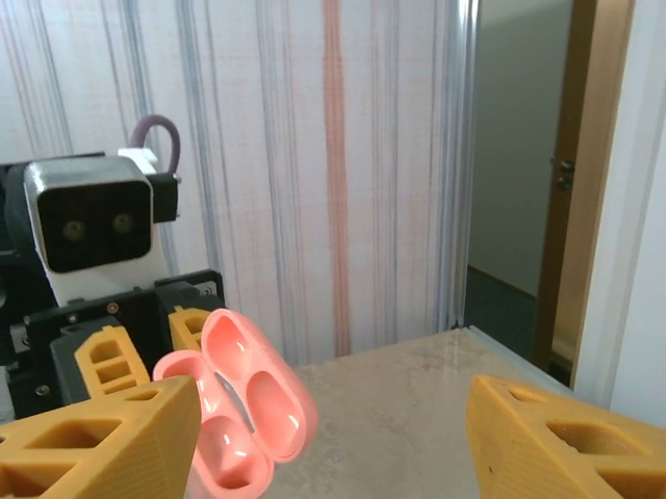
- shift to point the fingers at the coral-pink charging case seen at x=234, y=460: left 3.2 cm, down 4.7 cm
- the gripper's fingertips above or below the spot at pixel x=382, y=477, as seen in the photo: above
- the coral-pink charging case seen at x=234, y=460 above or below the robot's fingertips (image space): below
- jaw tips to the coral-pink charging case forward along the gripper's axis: 1.7 cm
